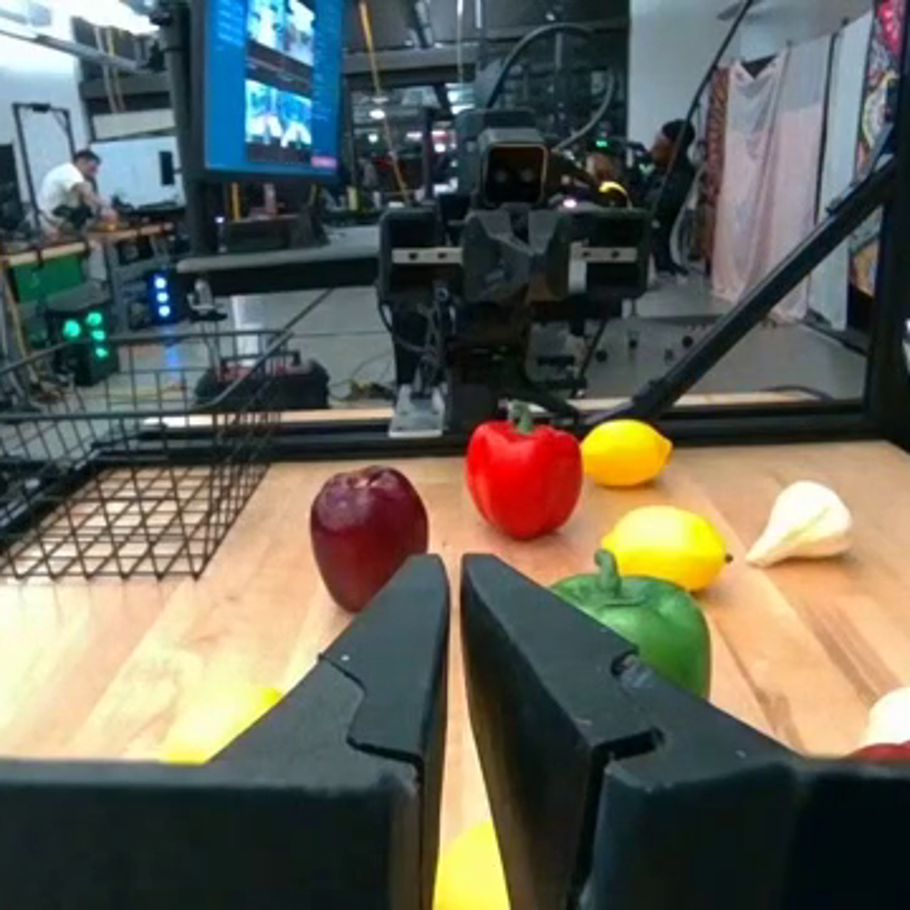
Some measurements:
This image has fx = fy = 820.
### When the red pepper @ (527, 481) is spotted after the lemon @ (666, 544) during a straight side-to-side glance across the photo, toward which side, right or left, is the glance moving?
left

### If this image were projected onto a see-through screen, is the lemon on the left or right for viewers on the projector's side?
right

